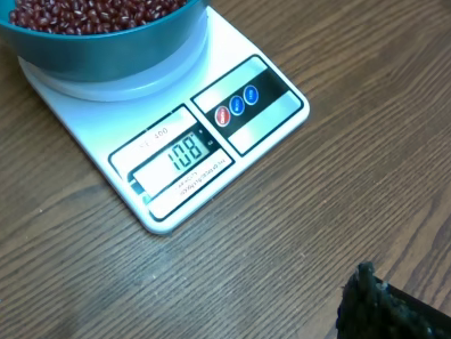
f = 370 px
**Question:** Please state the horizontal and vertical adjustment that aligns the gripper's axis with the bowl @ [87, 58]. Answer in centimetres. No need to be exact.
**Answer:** Left 5cm and up 3cm

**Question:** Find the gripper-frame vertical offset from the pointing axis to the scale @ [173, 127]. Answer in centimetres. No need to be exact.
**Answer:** Down 2cm

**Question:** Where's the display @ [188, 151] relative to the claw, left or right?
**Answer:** Right

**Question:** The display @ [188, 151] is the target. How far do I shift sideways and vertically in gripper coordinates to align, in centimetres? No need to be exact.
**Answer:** Right 1cm and down 3cm

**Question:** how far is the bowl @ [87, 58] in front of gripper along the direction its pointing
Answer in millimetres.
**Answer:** 132mm

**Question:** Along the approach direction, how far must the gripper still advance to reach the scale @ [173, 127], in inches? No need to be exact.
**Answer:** 7in

